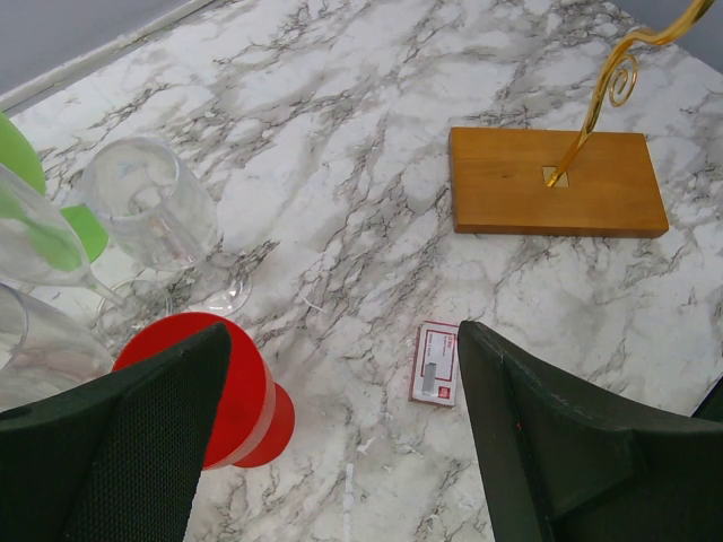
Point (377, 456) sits 36.8 cm from the camera.
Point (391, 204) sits 46.0 cm from the camera.
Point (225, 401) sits 22.3 cm from the camera.
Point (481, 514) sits 35.4 cm from the camera.
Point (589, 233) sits 44.3 cm from the camera.
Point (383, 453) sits 36.9 cm from the camera.
